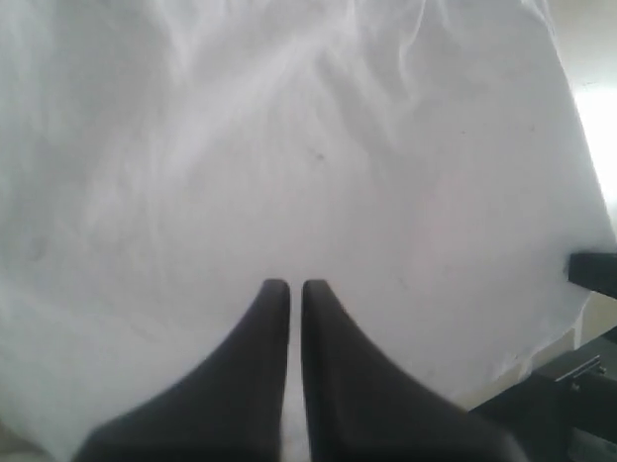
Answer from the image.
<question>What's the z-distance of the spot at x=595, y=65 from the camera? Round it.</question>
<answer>approximately 55 centimetres</answer>
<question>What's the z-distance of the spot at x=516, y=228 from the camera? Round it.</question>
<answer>approximately 45 centimetres</answer>
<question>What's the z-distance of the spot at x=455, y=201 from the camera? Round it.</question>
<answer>approximately 39 centimetres</answer>
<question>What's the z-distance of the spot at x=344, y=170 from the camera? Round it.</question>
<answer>approximately 31 centimetres</answer>
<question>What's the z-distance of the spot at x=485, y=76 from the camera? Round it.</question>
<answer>approximately 40 centimetres</answer>
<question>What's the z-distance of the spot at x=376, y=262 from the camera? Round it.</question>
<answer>approximately 33 centimetres</answer>
